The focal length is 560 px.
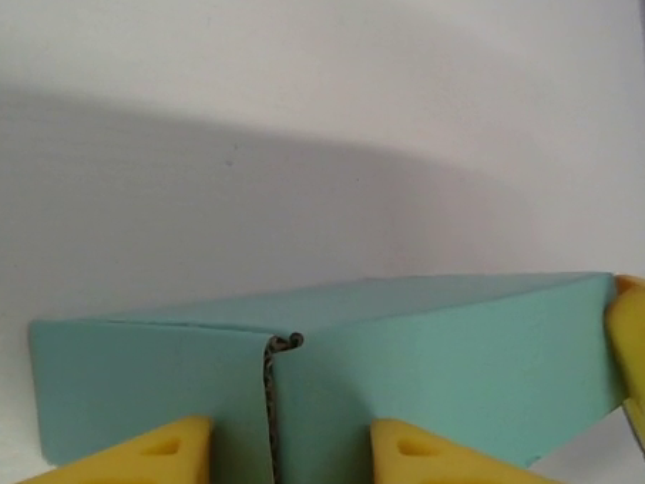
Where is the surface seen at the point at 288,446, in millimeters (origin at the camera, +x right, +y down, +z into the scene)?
(-5, 29, 78)

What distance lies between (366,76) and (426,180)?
0.061 metres

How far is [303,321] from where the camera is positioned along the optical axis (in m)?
0.094

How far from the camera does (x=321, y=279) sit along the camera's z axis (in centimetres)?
22.5

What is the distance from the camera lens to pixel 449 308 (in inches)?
4.34

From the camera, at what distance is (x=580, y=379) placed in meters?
0.155

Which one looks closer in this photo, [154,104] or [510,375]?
[510,375]

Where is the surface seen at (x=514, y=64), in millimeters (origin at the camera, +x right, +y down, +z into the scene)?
(122, -113, 364)

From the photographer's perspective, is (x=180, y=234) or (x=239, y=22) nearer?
(x=180, y=234)

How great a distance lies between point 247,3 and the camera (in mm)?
208

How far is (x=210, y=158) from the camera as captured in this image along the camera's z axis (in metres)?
0.191

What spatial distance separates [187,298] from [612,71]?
1.543 feet

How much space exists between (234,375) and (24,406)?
91 millimetres

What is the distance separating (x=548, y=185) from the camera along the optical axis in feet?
1.275

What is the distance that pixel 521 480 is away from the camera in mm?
72

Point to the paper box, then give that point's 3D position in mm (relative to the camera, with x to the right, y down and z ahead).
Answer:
[434, 356], at (21, 21, 104)

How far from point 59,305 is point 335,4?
172mm

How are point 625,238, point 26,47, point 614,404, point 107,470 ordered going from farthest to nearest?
point 625,238 → point 614,404 → point 26,47 → point 107,470
